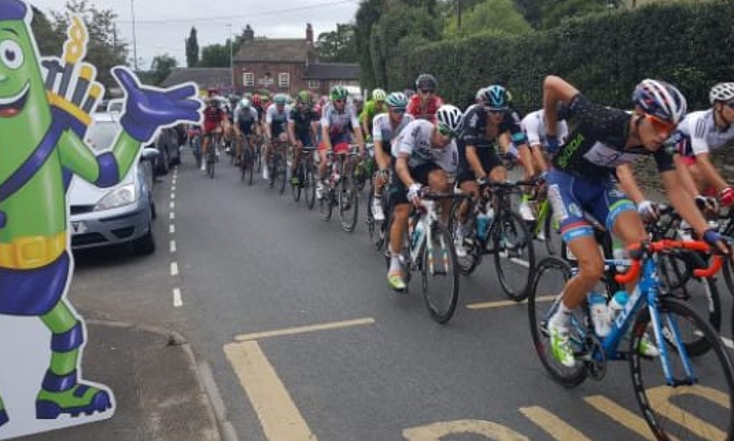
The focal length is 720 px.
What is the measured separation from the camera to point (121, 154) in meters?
4.53

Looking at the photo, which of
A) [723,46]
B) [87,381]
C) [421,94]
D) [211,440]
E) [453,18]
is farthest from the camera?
[453,18]

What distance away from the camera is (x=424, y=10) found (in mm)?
35703

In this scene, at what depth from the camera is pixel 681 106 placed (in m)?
3.94

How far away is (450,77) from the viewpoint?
77.3 feet

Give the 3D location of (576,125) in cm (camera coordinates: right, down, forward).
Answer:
(134, -60, 453)

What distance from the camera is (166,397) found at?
15.0 ft

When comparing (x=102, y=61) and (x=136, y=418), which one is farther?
(x=102, y=61)

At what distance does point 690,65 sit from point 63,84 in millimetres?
11242

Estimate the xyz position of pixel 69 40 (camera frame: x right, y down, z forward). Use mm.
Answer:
(-1717, -1043, 4269)

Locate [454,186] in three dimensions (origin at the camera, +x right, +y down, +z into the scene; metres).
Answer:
(0.94, -0.37, 7.70)

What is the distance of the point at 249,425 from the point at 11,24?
103 inches

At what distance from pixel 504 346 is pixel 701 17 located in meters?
9.21

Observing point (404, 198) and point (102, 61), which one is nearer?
point (404, 198)

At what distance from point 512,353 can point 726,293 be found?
8.66 feet

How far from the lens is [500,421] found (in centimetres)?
428

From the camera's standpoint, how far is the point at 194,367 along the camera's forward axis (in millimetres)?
5053

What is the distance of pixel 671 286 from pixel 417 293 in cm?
239

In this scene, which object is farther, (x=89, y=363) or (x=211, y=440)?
(x=89, y=363)

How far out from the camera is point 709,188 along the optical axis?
6.80 metres

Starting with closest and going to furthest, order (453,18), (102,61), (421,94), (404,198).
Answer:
1. (404,198)
2. (421,94)
3. (102,61)
4. (453,18)

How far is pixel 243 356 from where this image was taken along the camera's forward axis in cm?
558

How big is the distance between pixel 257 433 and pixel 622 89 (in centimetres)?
1213
